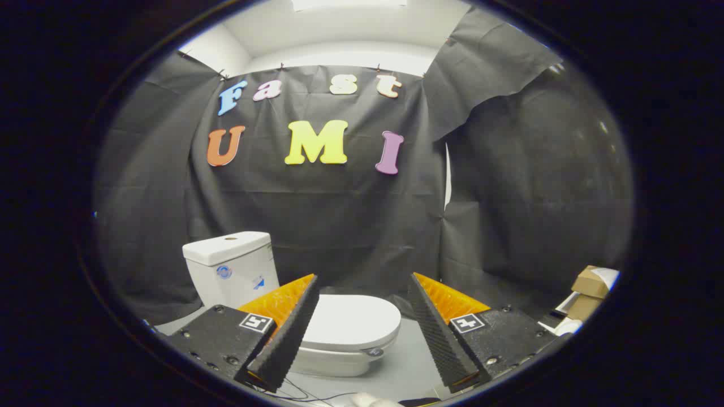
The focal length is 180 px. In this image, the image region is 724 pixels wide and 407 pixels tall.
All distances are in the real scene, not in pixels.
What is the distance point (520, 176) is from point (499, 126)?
9.55 inches

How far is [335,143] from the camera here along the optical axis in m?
1.042

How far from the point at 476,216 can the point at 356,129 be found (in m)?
0.908

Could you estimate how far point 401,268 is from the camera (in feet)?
3.867

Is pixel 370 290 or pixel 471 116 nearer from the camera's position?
pixel 471 116

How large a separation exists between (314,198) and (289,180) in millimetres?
204

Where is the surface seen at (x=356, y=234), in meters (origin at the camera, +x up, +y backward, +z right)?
(-0.212, -1.169, -0.069)

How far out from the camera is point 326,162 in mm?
1045

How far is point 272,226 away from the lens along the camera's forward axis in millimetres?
1053

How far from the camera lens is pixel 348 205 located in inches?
44.51

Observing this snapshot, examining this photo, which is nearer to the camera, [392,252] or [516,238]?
[516,238]

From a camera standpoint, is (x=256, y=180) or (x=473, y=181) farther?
(x=256, y=180)

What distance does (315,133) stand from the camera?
1.021 metres

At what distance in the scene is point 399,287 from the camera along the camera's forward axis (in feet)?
3.827

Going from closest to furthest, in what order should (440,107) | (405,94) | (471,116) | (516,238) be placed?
1. (516,238)
2. (471,116)
3. (440,107)
4. (405,94)

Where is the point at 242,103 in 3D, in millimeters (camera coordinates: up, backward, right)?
(882, -885, -934)

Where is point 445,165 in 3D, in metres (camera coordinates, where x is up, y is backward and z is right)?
(0.287, -1.031, 0.484)

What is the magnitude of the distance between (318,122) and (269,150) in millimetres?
372

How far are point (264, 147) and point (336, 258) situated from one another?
0.957m

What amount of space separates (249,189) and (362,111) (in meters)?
0.933

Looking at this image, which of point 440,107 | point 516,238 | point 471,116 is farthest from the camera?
point 440,107

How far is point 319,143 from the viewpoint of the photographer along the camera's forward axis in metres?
1.025

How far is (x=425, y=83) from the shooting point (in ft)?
3.446
